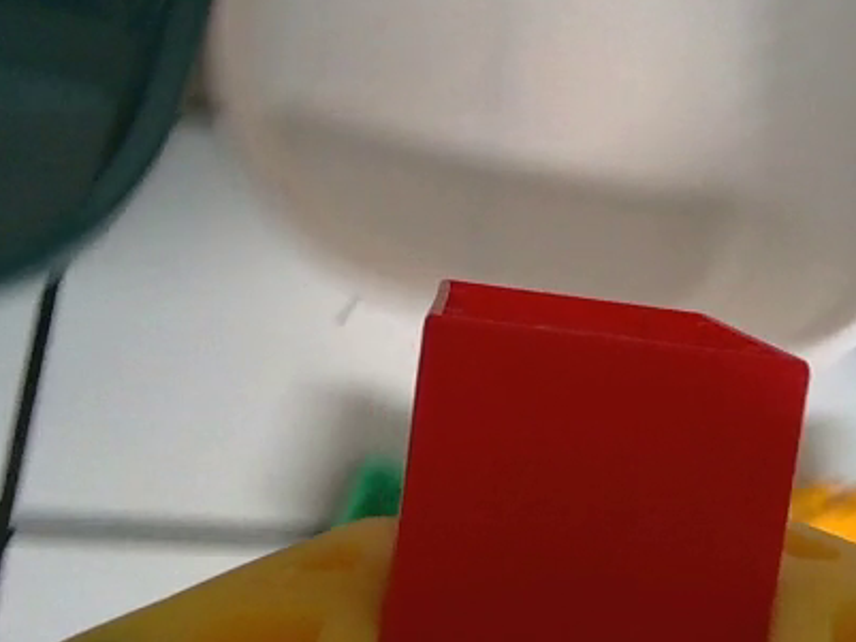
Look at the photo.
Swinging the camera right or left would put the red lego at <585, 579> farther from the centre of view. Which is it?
left

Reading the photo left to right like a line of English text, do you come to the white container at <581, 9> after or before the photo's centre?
after

